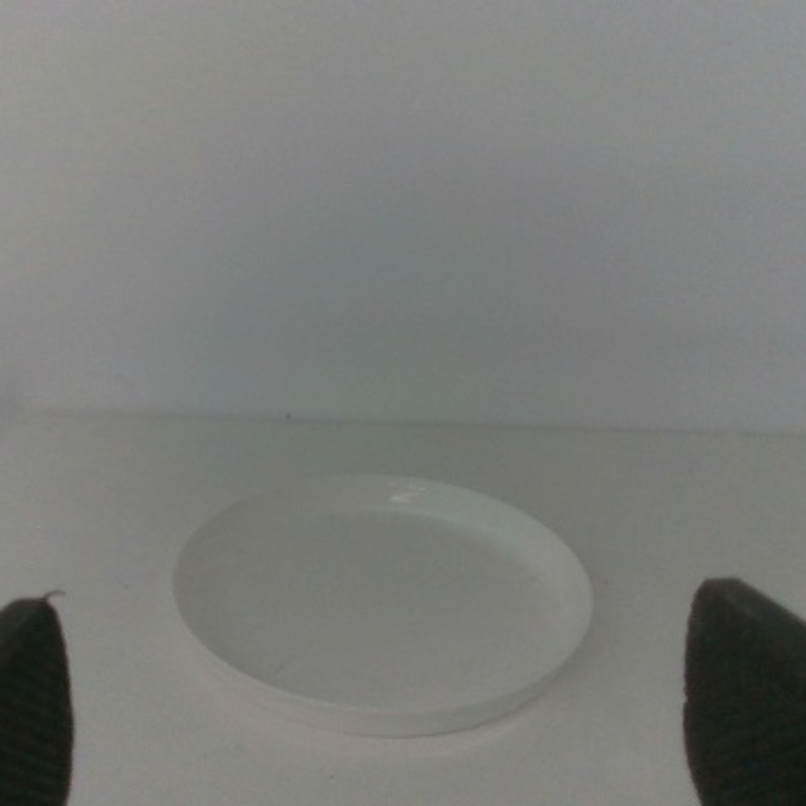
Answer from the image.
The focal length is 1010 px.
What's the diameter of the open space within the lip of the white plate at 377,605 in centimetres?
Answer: 18.3 cm
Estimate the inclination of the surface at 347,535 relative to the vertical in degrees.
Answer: 88°
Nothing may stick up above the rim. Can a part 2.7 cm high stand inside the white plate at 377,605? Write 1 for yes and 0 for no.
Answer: 0
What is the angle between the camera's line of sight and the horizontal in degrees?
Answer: 23°
